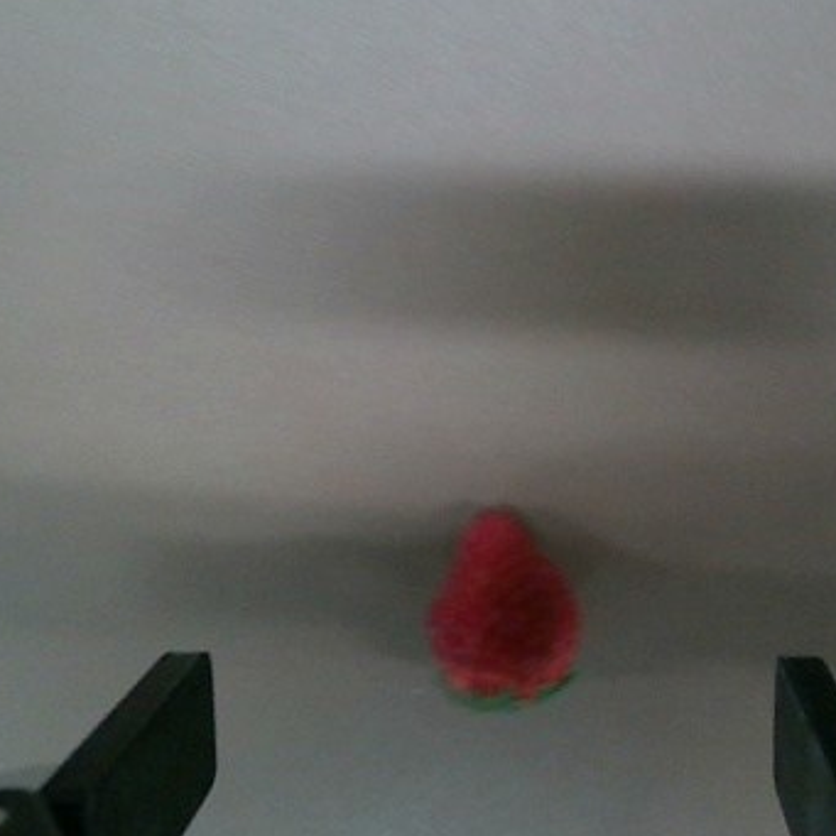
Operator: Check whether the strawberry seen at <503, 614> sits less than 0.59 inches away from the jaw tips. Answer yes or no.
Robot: No.
